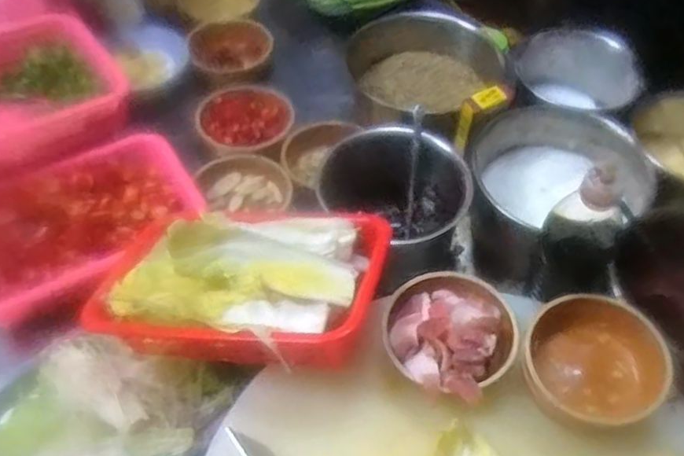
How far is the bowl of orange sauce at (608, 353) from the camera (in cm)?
52.4
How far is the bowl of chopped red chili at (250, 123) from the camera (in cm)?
78.4
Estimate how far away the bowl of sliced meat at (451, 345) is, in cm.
53.2
